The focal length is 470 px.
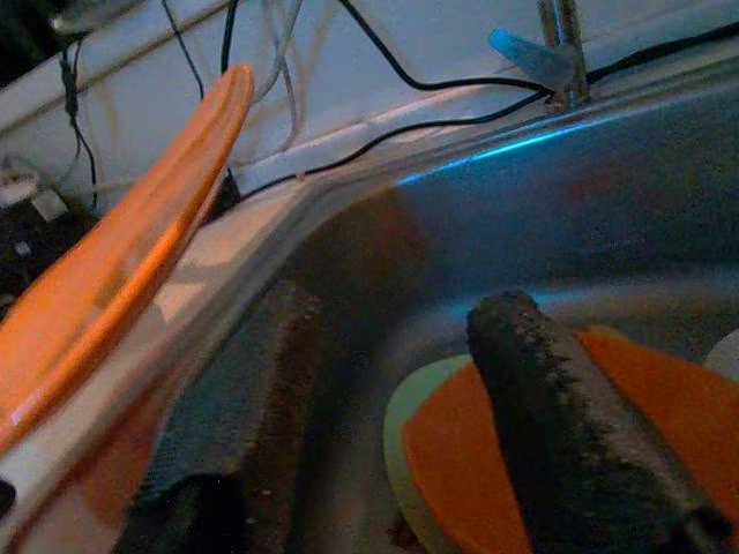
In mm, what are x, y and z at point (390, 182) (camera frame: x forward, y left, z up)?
(427, -20, 84)

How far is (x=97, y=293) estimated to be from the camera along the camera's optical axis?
14.1 cm

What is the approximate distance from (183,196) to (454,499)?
0.695 feet

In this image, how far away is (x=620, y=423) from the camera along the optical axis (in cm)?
6.0

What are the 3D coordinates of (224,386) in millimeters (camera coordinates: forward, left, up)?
(66, 21, -16)

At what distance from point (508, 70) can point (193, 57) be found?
0.331m

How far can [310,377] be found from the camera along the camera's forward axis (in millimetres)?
79

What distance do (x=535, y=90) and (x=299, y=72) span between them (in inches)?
9.60

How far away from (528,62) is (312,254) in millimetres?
234

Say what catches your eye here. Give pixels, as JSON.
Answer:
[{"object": "pale green plate", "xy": [398, 421]}, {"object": "smaller orange plate", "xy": [691, 418]}]

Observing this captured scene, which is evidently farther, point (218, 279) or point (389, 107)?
point (389, 107)

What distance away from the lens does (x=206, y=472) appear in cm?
5.6

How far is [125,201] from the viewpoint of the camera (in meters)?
0.198

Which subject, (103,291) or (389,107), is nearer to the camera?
(103,291)

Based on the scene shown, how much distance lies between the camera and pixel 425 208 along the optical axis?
0.428m

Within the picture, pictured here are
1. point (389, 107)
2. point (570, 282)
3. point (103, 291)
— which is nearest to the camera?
point (103, 291)

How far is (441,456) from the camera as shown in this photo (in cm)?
28.1

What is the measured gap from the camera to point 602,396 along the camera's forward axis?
0.210 feet
